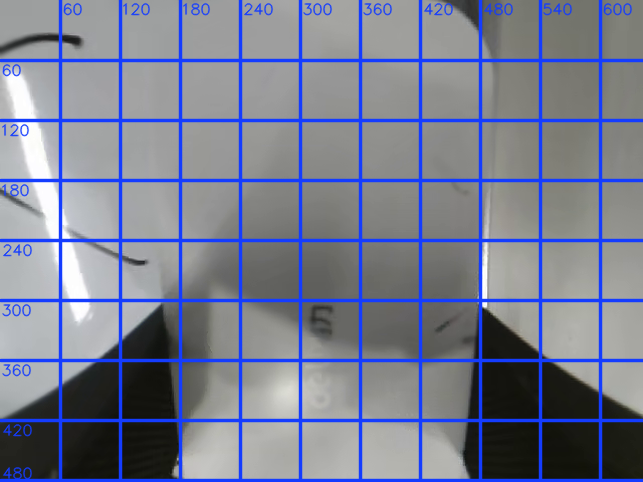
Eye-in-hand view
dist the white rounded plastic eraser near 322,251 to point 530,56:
9.7 centimeters
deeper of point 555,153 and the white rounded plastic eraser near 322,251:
point 555,153
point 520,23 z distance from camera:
14.0 centimeters
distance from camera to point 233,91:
8.4 centimeters
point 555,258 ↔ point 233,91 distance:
13.2 centimeters
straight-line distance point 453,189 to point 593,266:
11.1 centimeters
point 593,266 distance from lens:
17.0 centimeters
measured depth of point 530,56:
14.4 centimeters
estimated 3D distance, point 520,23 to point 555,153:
4.1 centimeters
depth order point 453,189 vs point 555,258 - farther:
point 555,258
